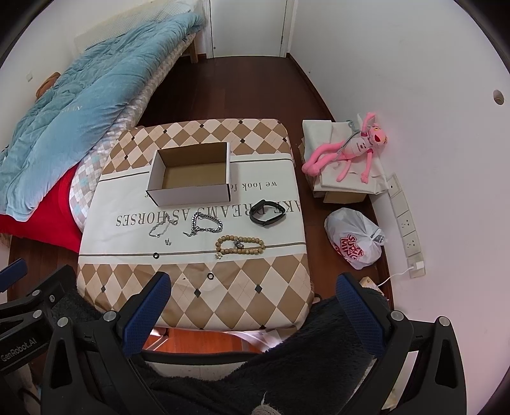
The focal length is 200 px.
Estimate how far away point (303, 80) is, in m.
1.512
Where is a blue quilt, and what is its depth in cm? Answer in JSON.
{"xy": [110, 81], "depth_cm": 46.0}
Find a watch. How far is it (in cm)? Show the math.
Pixel: (263, 202)
Edges: (250, 209), (282, 217)
Apparent span = √((282 - 250)² + (217 - 209)²) = 33 px
Physical span ≈ 7.2 cm
Distance = focal length × physical span / apparent span = 200 × 7.2 / 33 = 43.6 cm
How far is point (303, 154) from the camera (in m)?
0.946
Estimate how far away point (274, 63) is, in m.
1.676
